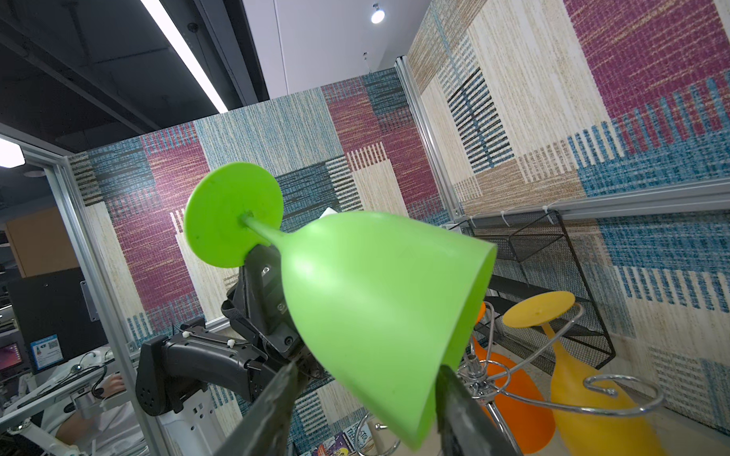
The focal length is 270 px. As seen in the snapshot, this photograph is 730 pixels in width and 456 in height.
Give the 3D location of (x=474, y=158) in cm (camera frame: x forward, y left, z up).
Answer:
(76.0, -31.2, 18.5)

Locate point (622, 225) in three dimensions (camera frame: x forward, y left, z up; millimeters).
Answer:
(479, -462, 5)

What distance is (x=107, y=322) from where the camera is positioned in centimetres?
69.1

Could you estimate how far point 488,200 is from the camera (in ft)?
2.52

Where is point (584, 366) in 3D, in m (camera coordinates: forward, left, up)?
(0.281, -0.231, -0.136)

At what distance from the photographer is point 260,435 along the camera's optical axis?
6.4 centimetres

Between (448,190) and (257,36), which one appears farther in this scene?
(257,36)

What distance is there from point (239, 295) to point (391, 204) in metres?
0.70

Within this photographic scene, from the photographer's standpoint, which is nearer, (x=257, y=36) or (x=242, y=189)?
(x=242, y=189)

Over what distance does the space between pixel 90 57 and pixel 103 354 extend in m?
3.00

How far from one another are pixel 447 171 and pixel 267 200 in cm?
79.6

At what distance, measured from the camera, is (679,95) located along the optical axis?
351 millimetres

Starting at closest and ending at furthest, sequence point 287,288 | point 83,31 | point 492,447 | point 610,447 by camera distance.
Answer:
point 492,447
point 287,288
point 610,447
point 83,31

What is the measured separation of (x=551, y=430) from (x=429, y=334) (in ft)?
1.19

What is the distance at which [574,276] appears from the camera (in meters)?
0.60

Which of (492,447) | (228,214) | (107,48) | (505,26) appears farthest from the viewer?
(107,48)

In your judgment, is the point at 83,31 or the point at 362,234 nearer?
the point at 362,234

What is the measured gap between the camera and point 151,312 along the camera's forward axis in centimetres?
73.4

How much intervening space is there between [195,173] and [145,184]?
130 millimetres

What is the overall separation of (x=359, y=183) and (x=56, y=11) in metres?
2.97

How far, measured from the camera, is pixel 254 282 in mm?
223

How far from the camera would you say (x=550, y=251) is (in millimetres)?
641

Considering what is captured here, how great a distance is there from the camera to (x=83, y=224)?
698mm
